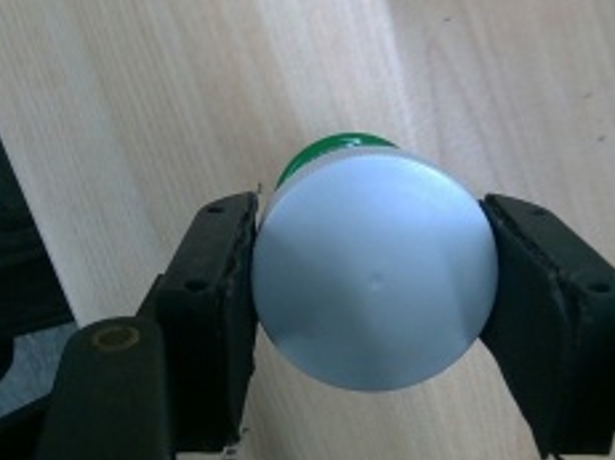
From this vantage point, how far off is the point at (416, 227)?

8.8 cm.

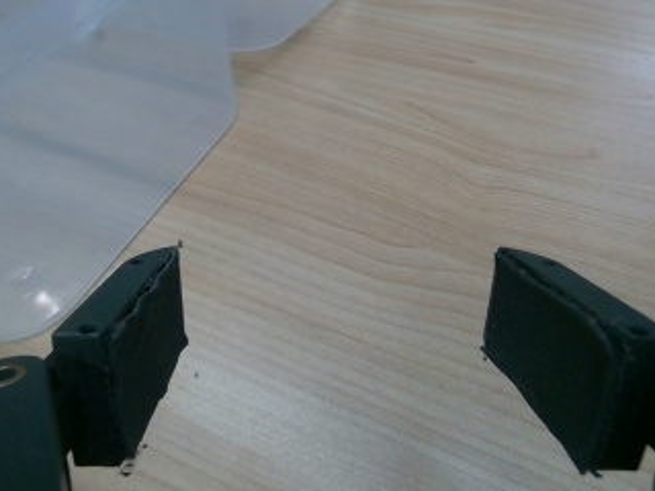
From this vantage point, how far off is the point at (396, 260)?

18.6 cm.

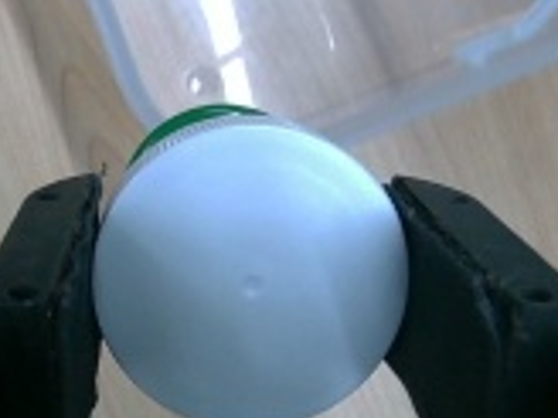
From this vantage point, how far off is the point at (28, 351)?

7.1 cm.

